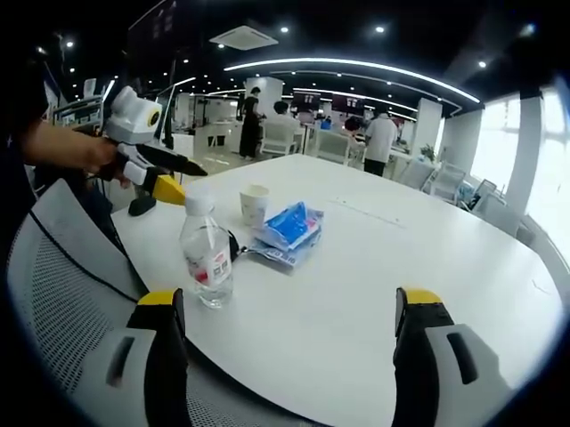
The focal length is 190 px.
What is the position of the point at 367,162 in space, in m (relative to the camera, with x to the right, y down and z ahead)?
(1.174, -0.713, 2.573)

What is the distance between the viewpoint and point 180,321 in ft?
0.23

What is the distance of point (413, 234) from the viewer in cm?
49.0

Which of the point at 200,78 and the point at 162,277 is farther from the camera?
the point at 200,78

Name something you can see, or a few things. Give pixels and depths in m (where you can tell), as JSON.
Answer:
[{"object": "blue-and-white packet", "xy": [289, 229], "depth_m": 0.384}, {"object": "clear plastic water bottle", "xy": [207, 253]}, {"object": "paper cup", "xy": [255, 206], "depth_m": 0.422}]

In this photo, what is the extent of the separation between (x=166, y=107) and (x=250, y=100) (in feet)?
10.95

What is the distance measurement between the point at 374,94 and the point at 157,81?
6869mm

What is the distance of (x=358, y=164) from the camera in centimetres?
271.3

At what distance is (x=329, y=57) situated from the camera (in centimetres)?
305.6

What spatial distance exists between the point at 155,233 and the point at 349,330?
44.2 centimetres

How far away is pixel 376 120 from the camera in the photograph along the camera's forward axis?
2248mm

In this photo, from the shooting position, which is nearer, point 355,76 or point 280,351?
point 280,351

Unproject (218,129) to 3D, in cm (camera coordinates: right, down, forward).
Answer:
(-200.2, -232.1, 480.0)

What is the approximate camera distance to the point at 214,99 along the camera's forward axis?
4757 millimetres

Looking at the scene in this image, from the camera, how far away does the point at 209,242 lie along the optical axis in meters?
0.19

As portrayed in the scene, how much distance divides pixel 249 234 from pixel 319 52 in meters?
4.48

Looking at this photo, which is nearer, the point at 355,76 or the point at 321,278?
the point at 321,278

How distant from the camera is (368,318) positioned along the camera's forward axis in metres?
0.24
